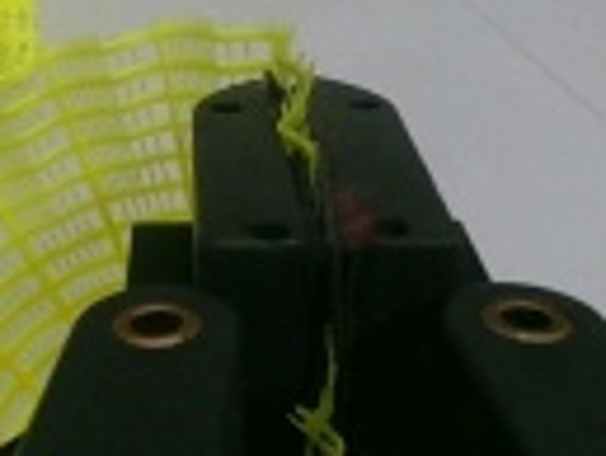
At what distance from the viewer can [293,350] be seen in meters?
0.086

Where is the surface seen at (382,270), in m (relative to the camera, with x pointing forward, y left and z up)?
(0.086, -0.006, -0.004)

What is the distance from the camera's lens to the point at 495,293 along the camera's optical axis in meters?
0.083

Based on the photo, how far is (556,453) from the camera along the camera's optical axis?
0.064 m

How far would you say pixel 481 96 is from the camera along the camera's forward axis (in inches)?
9.07

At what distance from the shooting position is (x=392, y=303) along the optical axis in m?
0.086

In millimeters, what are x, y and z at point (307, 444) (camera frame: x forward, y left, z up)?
(86, 0, -18)

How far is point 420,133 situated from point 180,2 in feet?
0.199

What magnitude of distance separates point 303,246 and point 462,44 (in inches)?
6.40

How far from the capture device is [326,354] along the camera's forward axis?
0.087 meters

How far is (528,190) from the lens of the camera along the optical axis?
0.720 feet

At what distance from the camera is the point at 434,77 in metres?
0.231

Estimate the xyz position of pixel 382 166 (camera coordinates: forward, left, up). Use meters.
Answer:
(0.100, -0.008, 0.006)

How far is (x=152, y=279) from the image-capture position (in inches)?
3.68
